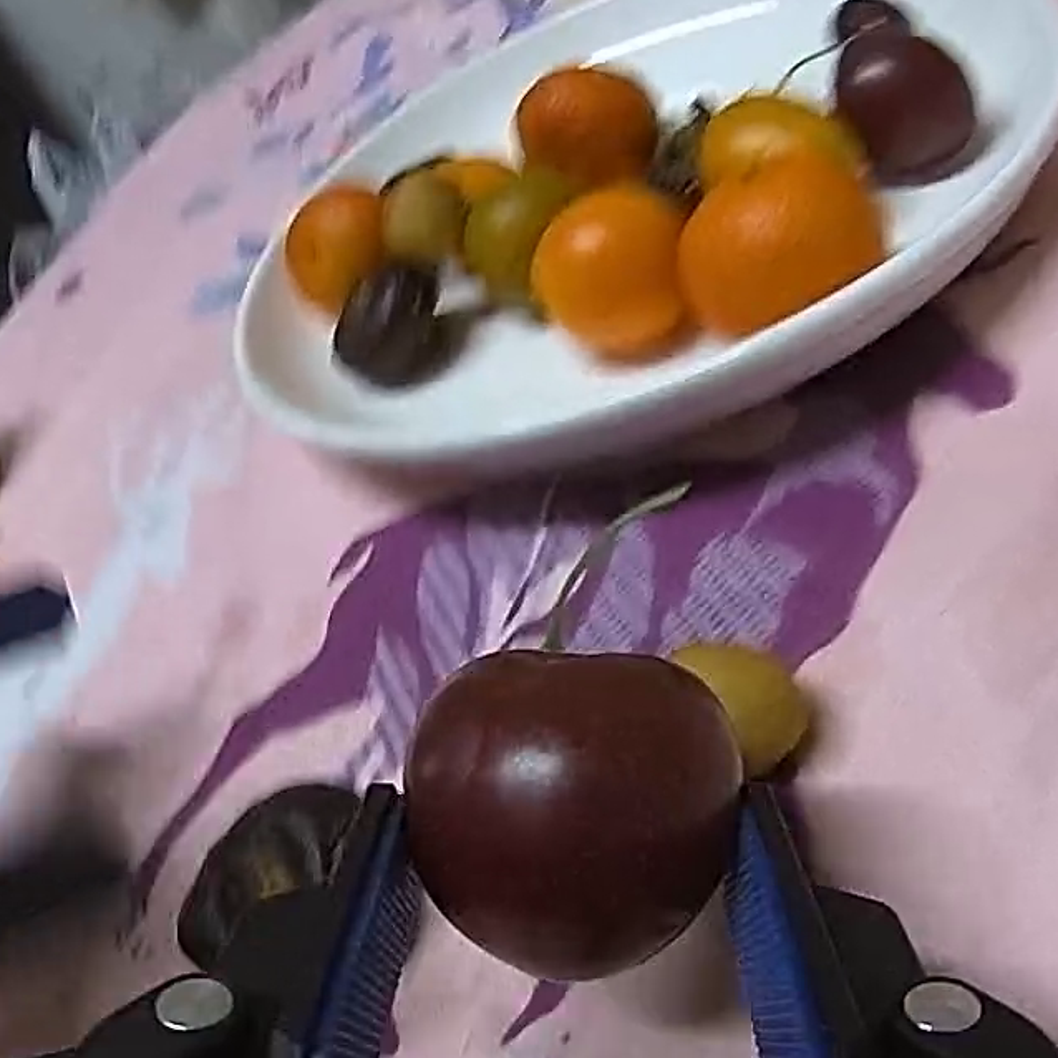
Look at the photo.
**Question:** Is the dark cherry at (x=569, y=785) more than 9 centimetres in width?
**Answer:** No

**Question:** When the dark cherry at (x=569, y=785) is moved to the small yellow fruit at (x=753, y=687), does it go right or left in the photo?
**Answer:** Right

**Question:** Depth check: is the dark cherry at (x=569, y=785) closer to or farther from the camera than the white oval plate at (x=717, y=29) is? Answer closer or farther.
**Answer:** Closer

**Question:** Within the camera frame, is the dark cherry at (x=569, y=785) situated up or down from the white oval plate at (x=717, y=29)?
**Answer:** Down

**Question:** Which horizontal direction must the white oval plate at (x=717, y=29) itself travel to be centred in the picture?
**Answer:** Left

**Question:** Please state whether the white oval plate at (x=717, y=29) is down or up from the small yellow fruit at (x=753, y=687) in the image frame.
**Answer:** Up

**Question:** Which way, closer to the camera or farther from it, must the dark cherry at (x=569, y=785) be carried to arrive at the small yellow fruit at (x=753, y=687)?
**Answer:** Farther

